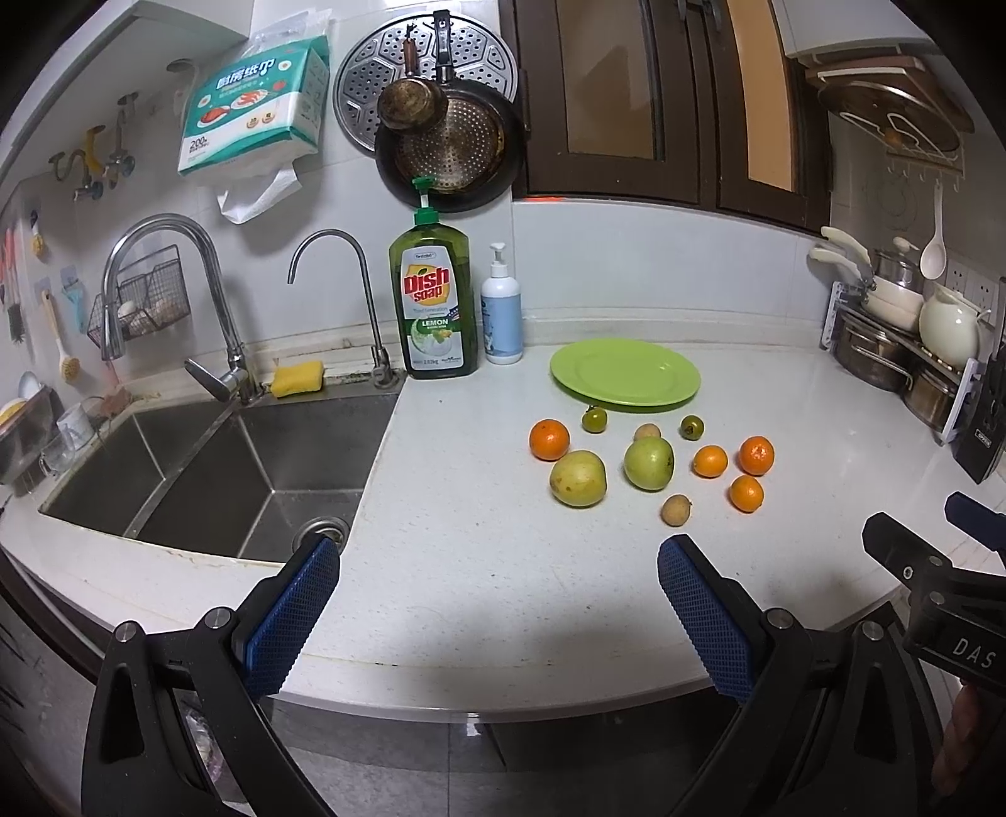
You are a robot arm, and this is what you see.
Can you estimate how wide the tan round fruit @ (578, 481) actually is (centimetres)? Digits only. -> 4.8
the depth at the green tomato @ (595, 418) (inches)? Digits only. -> 16.5
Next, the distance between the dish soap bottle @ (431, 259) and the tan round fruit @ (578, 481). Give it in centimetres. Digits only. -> 34.4
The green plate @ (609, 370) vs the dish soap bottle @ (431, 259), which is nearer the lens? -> dish soap bottle
